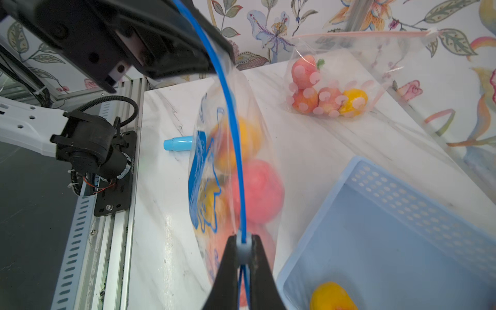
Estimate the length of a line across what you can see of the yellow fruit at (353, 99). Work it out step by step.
True size ≈ 6.1 cm
Edge pixels: (350, 116), (356, 89)
Size in the image = √((356 - 350)² + (116 - 89)²) = 28 px
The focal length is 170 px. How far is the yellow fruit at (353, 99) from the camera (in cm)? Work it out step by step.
Distance = focal length · true size / size in the image = 170 · 6.1 / 28 = 37.0 cm
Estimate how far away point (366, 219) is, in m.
0.33
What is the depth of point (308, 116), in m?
0.47
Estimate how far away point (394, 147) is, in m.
0.41
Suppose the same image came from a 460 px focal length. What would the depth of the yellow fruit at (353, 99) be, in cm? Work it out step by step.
Distance = focal length · true size / size in the image = 460 · 6.1 / 28 = 100.2 cm
